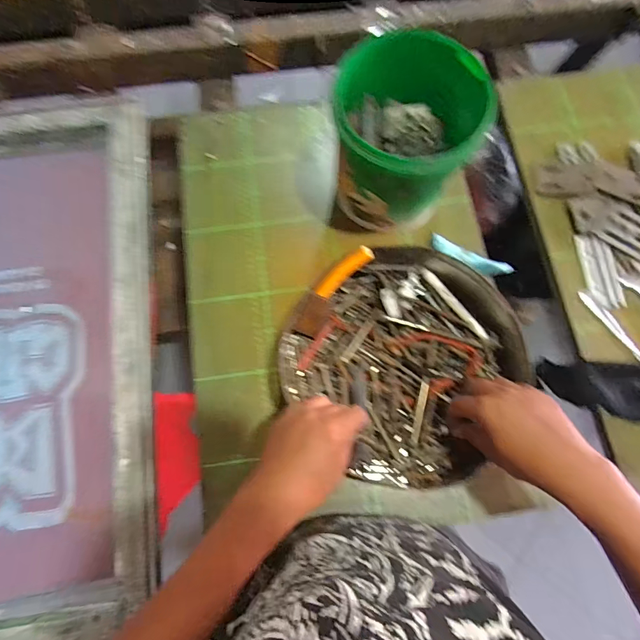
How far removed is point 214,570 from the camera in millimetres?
307

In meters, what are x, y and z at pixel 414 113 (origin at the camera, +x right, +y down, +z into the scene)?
(0.116, -0.254, 0.489)

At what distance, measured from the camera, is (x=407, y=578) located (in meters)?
0.286

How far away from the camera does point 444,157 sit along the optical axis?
384mm

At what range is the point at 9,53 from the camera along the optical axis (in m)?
0.545

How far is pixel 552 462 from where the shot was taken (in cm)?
32.4

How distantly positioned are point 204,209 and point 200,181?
4.5cm

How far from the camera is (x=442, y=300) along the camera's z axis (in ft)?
1.634

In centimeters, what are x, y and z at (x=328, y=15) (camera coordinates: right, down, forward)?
(1.1, -44.3, 57.5)

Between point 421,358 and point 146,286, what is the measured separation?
13.61 inches

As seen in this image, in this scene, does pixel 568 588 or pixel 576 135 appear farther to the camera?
pixel 568 588

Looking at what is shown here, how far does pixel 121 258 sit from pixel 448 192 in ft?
1.460

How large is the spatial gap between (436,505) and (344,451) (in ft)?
0.568

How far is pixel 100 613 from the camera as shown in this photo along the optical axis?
1.269 ft

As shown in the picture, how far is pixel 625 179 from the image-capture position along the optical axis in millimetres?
550

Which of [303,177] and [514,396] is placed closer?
[514,396]

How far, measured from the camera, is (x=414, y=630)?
0.248m

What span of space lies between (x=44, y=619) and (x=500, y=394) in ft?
1.653

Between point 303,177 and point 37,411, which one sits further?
point 303,177

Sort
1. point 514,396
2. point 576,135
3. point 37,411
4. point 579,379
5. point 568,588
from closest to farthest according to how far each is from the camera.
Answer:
1. point 514,396
2. point 37,411
3. point 579,379
4. point 576,135
5. point 568,588

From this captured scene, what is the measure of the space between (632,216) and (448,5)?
0.407 metres

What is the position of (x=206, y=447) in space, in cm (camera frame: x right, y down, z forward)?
(-13.4, 15.0, 45.5)

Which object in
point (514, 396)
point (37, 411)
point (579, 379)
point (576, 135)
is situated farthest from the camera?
point (576, 135)
